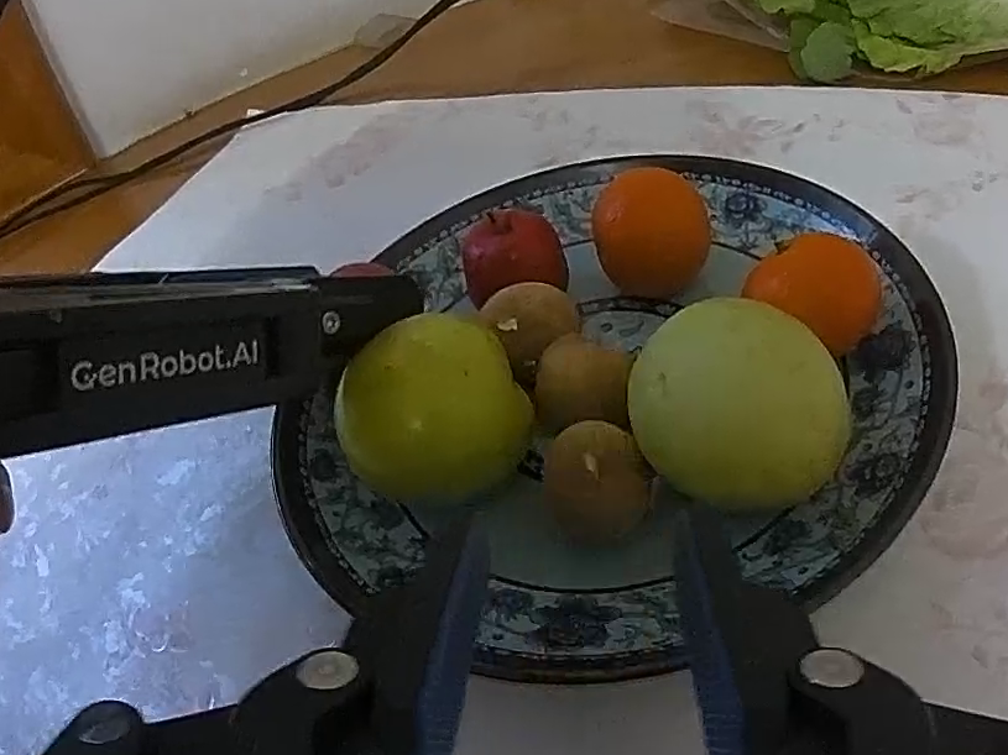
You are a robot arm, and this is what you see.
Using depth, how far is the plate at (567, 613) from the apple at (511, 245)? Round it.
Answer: 10 cm
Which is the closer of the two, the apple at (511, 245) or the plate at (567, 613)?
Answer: The plate
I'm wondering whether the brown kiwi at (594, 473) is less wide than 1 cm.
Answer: No
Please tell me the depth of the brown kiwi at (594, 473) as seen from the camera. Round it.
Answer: 15 cm
